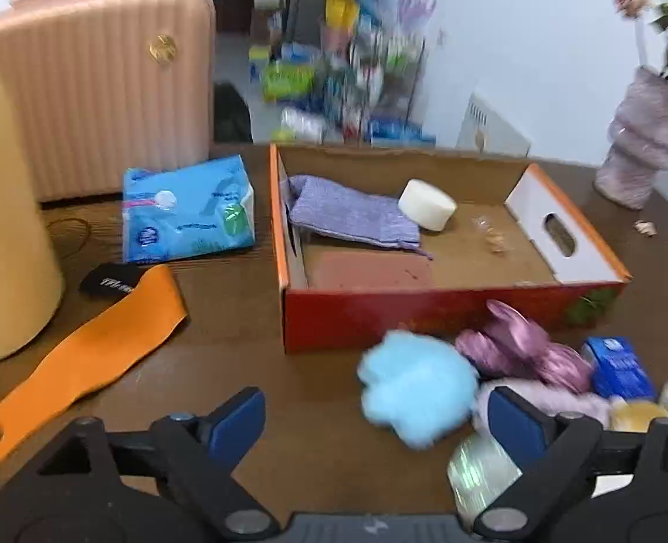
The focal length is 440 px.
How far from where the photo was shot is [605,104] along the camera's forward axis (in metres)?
0.891

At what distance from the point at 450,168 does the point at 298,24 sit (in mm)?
2650

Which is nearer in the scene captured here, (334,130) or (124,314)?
(124,314)

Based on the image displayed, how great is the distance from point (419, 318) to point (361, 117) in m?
1.942

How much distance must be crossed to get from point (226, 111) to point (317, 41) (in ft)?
6.508

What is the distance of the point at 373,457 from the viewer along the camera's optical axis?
11.01 inches

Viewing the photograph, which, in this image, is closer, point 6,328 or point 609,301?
point 6,328

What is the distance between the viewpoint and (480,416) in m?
0.268

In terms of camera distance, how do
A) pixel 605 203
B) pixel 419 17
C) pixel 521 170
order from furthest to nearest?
pixel 419 17 > pixel 605 203 > pixel 521 170

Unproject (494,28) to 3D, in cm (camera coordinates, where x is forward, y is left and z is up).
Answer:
(131.2, -54.8, 87.4)

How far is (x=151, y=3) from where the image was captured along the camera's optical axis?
333 millimetres

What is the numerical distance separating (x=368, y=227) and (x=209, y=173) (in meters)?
0.166

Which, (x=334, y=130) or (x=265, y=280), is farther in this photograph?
(x=334, y=130)

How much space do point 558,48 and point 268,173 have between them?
1015 mm

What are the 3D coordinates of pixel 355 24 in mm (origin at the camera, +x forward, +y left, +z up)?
(2116, -85, 1340)

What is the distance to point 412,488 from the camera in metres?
0.264

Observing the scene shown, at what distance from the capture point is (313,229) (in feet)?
1.374

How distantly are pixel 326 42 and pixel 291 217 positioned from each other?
8.238ft

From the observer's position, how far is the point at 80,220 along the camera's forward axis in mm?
435

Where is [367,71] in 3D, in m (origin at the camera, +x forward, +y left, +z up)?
(1.989, -0.146, 0.982)

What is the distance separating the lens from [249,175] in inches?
21.01

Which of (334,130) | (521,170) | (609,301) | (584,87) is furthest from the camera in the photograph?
(334,130)

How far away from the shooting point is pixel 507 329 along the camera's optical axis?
28.0 centimetres
